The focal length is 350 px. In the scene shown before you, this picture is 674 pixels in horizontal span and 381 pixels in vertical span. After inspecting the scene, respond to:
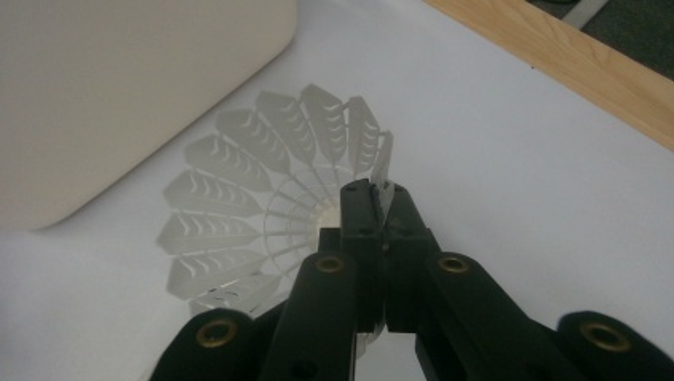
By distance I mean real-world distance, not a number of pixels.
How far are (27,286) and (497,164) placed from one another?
1.007ft

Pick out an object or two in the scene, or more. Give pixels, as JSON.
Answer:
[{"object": "held shuttlecock", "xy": [262, 216]}]

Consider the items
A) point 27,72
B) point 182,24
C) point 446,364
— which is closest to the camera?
point 446,364

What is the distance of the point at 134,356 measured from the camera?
0.620 feet

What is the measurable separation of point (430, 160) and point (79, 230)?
23.4 centimetres

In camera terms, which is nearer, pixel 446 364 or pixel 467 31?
pixel 446 364

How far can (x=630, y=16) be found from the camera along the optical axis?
4.089ft

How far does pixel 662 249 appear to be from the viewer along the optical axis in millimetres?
226

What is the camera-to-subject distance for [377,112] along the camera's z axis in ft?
0.853

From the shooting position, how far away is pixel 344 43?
11.24 inches

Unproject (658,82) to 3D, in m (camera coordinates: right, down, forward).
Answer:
(0.289, -0.098, 0.311)

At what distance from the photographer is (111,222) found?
218 mm

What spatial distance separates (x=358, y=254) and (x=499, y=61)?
270 mm

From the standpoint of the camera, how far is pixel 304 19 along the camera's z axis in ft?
0.965

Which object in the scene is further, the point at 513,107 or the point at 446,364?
the point at 513,107

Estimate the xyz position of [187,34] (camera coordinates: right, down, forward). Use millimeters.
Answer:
(-80, -84, 185)

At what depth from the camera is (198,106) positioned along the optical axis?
0.231 m

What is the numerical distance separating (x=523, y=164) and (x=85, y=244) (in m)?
0.294
